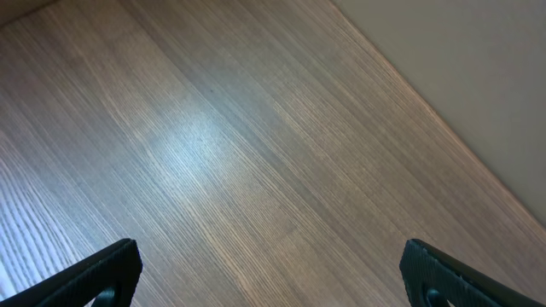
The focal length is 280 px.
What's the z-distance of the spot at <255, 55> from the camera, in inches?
The depth is 16.7 in.
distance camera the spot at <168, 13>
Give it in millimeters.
428 mm, roughly.
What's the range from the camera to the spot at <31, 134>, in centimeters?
I'd estimate 35.6 cm.
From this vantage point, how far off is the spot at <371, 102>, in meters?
0.424 m or so.
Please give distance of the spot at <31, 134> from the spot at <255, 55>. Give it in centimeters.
approx 31.9 cm
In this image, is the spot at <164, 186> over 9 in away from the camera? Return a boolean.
True
